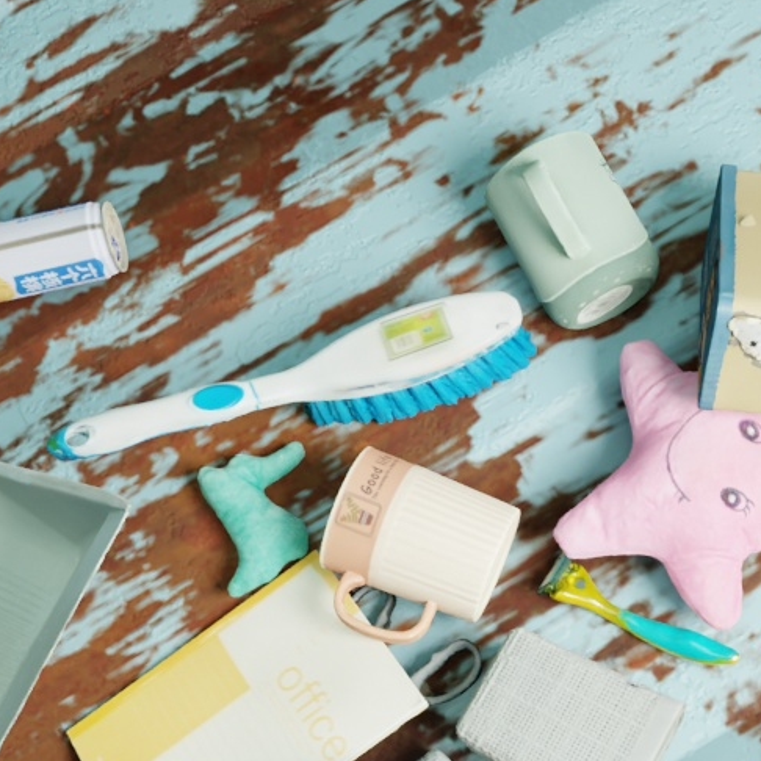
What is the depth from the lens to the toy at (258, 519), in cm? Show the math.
Edges: (237, 454), (272, 579)
True size across the view ~ 8.7 cm
Size in the image = sqrt((272 - 237)**2 + (579 - 454)**2) = 130 px
Focal length ~ 1440 px
Distance from the camera = focal length * true size / size in the image = 1440 * 8.7 / 130 = 96.4 cm
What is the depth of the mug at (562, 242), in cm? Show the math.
Edges: (529, 144), (621, 313)
True size across the view ~ 12.4 cm
Size in the image = sqrt((621 - 529)**2 + (313 - 144)**2) = 192 px
Distance from the camera = focal length * true size / size in the image = 1440 * 12.4 / 192 = 93.0 cm
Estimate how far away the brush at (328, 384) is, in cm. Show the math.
Edges: (57, 458), (522, 313)
True size across the view ~ 31.5 cm
Size in the image = sqrt((522 - 57)**2 + (458 - 313)**2) = 487 px
Distance from the camera = focal length * true size / size in the image = 1440 * 31.5 / 487 = 93.1 cm
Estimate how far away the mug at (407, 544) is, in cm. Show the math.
Edges: (329, 515), (495, 587)
True size across the view ~ 11.5 cm
Size in the image = sqrt((495 - 329)**2 + (587 - 515)**2) = 181 px
Distance from the camera = focal length * true size / size in the image = 1440 * 11.5 / 181 = 91.5 cm
